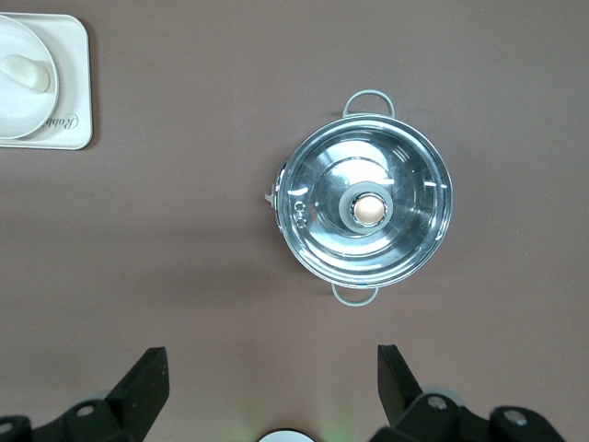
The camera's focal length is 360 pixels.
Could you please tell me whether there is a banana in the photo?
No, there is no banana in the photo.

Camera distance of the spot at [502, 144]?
Approx. 59.8cm

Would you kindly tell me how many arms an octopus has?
An octopus has eight arms.

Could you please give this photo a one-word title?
Cookware

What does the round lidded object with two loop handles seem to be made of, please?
It seems to be made mostly of shiny metal, possibly with a clear glass lid.

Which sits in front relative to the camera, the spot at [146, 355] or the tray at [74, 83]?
The spot at [146, 355]

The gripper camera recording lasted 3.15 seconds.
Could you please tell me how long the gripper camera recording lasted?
The recording lasted 3.15 seconds.

